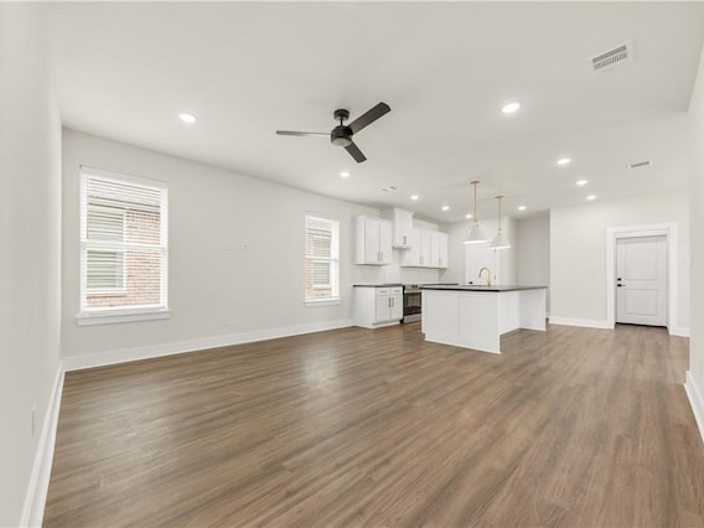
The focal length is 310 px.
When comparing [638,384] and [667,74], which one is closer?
[667,74]

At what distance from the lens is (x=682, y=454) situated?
2.01m

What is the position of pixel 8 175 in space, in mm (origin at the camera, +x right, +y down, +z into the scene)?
(-1254, -322, 1056)

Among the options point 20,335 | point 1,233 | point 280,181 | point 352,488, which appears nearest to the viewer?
point 1,233

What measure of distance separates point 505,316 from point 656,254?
12.8 feet

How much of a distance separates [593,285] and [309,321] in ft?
20.3

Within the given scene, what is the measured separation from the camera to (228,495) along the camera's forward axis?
5.03 feet

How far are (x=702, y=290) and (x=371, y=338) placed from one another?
153 inches

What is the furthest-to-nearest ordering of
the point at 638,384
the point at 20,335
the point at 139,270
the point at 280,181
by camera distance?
the point at 280,181
the point at 139,270
the point at 638,384
the point at 20,335

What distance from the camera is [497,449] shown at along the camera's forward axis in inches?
79.2

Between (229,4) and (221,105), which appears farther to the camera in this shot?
(221,105)

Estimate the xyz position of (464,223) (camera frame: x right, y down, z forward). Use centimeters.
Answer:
(341, -123, 957)

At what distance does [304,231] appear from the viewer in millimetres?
5915

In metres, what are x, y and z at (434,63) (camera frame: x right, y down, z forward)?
(0.63, -1.56, 2.42)

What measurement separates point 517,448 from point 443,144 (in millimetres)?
3278

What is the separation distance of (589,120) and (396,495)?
391cm

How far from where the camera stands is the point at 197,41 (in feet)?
6.96

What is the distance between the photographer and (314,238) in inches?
247

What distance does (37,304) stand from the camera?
167cm

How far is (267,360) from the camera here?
393 centimetres

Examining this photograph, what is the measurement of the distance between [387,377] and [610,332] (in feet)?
18.1

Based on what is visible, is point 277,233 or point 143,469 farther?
point 277,233

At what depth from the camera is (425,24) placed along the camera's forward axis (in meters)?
2.04
